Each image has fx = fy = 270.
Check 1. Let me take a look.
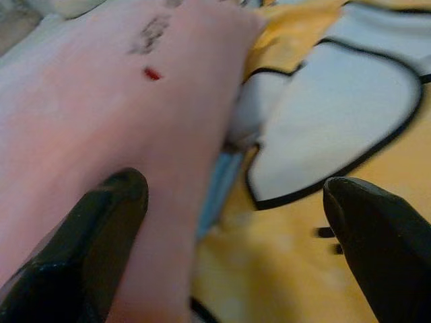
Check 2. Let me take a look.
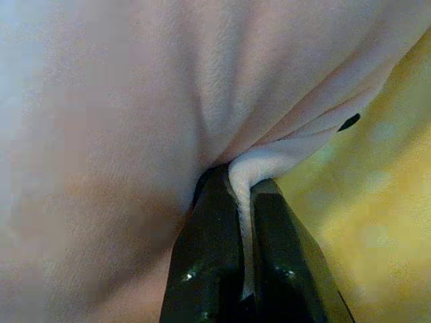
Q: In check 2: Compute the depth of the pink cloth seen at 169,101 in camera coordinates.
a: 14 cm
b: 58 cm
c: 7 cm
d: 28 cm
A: c
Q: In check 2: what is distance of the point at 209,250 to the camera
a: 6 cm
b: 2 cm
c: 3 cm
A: a
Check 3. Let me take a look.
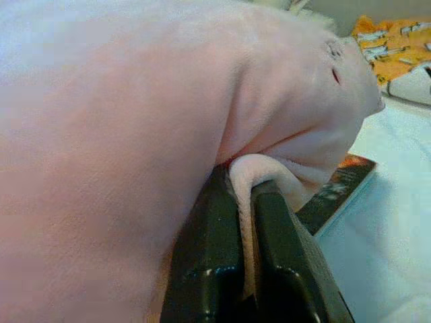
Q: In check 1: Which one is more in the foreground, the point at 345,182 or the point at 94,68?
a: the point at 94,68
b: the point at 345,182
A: b
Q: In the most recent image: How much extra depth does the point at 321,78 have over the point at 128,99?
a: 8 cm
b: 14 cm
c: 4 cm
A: c
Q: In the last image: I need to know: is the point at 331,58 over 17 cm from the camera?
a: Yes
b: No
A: b
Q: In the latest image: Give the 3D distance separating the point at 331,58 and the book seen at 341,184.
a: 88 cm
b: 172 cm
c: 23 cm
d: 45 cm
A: c
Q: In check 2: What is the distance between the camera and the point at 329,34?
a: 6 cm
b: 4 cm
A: a
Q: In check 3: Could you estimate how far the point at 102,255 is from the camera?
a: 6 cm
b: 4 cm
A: a
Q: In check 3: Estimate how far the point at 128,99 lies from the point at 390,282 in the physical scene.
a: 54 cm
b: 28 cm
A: b
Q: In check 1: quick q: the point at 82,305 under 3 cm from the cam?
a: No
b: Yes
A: a
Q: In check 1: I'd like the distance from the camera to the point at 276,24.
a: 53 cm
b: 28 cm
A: b
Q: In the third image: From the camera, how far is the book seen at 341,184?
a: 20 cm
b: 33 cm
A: b
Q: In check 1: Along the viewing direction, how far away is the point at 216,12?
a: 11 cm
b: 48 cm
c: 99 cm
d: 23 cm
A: d
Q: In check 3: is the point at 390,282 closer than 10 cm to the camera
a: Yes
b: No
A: b
